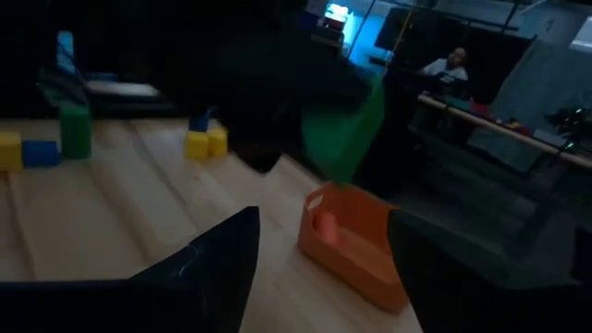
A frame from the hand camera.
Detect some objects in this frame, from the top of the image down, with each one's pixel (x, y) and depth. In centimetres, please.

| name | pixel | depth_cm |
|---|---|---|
| yellow block | [10, 142] | 31.5 |
| blue block | [35, 154] | 33.5 |
| orange plastic basket | [362, 257] | 36.2 |

